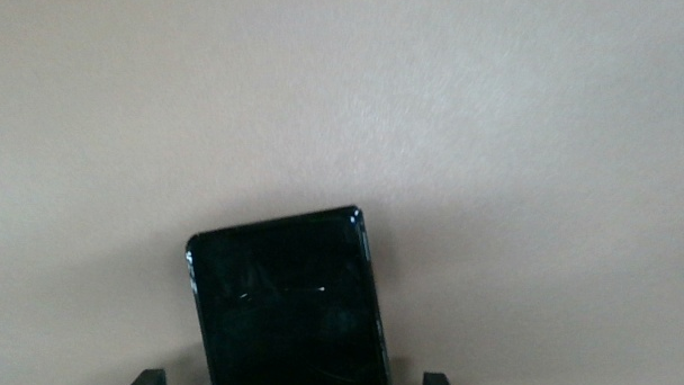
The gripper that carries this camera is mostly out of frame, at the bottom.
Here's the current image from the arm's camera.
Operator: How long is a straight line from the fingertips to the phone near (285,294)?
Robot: The straight-line distance between the gripper tips and the phone near (285,294) is 1.3 in.
